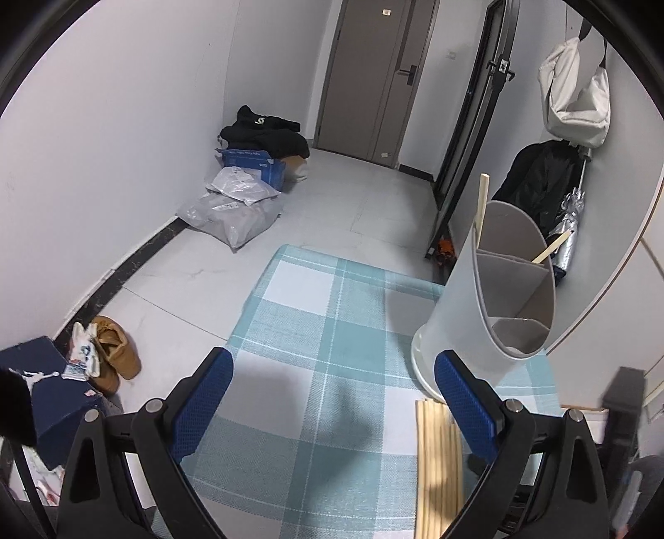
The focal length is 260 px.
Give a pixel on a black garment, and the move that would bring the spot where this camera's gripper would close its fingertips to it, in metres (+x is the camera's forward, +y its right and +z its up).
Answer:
(266,132), offset (0.882, -0.302, 0.738)

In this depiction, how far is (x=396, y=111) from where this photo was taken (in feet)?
6.325

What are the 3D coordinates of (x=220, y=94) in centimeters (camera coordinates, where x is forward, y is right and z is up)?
(86.9, -51.9, 88.2)

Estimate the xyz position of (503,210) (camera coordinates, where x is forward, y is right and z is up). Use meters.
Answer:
(0.191, 0.159, 0.067)

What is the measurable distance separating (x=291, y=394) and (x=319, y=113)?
257.7 centimetres

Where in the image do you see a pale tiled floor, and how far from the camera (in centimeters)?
(344,199), 152.8 centimeters

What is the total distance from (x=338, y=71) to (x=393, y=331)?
2.528m

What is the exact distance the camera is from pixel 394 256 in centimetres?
117.7

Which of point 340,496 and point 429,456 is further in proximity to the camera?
point 429,456

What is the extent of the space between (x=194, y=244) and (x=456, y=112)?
2352mm

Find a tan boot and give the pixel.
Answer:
(114, 347)

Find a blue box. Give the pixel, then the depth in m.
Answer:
[257,163], 1.122 m

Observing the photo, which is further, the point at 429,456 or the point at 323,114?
the point at 323,114

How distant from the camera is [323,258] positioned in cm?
36.4

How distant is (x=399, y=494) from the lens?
0.155 metres

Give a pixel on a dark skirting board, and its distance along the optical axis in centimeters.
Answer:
[136, 256], 77.7 centimeters

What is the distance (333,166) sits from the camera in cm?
201.5

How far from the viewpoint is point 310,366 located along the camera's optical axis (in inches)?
9.37

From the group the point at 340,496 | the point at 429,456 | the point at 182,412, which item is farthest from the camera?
the point at 429,456

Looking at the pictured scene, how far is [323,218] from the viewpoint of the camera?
1.306 meters

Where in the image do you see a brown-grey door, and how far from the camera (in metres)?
(374,75), 1.737 metres

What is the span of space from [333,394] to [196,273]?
0.831 metres

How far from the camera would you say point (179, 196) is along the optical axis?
941 millimetres
